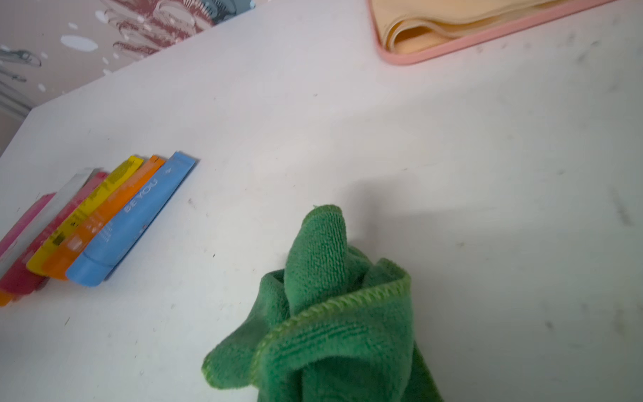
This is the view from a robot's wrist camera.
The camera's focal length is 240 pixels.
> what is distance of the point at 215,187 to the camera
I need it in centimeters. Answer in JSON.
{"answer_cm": 21.6}
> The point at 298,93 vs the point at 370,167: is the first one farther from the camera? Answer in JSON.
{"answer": true}
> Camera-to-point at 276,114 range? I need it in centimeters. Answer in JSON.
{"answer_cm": 21.8}
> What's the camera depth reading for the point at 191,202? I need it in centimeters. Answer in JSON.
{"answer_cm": 22.0}
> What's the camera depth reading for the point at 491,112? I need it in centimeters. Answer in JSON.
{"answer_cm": 15.7}
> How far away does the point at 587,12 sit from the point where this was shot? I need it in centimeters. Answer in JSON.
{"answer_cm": 15.6}
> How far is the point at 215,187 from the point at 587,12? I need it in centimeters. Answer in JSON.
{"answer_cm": 29.4}
